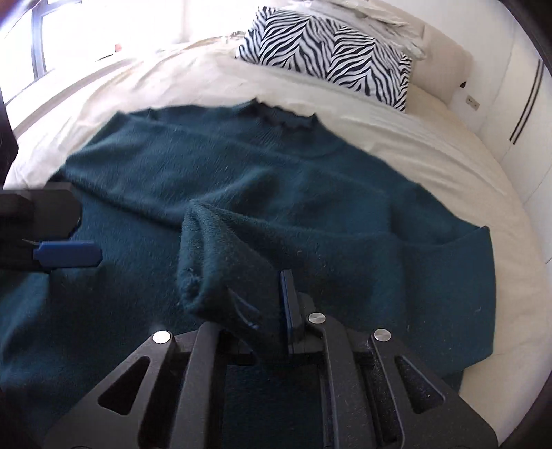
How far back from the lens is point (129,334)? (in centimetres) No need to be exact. 10 centimetres
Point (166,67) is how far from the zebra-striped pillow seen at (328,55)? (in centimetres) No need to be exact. 50 centimetres
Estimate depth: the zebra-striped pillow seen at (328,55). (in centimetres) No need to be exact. 50 centimetres
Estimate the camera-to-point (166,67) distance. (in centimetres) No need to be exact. 46 centimetres
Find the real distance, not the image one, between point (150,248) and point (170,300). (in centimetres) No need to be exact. 5 centimetres
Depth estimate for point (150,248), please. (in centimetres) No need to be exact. 15 centimetres
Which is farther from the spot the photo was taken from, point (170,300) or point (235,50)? point (235,50)
